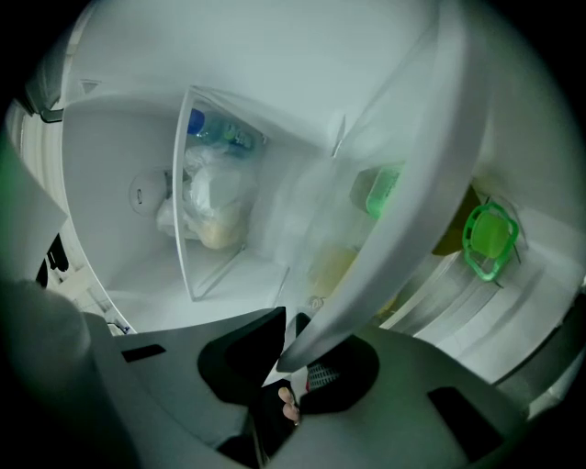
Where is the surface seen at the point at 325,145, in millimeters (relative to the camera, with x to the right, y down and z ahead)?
(73, -202, 281)

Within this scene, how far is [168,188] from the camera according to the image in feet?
0.984

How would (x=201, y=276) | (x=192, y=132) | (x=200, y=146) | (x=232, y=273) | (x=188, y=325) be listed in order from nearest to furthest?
(x=192, y=132) < (x=200, y=146) < (x=188, y=325) < (x=201, y=276) < (x=232, y=273)

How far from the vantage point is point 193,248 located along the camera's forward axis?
1.398 ft

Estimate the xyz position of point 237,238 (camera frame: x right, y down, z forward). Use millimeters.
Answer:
(-184, 12, 443)

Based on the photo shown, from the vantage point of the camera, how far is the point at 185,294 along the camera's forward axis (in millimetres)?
284

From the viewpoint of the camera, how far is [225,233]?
355 millimetres

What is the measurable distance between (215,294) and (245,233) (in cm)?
23.3

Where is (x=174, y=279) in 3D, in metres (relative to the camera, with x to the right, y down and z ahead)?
(-0.325, 0.122, 0.304)

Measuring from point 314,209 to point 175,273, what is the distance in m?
0.450

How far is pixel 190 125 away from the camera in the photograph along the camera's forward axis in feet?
0.520

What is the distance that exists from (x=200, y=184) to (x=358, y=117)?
0.269 meters

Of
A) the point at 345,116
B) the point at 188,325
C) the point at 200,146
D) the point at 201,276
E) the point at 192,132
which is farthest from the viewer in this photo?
the point at 201,276

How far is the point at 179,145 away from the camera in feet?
0.444

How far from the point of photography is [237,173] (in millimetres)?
304

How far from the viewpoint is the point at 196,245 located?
440 millimetres

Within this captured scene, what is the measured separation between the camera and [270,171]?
403mm

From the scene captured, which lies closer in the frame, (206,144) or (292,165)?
(206,144)

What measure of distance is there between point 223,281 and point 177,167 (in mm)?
318

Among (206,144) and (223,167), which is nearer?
(206,144)

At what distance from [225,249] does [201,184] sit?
0.985 feet

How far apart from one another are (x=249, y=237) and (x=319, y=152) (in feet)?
1.205
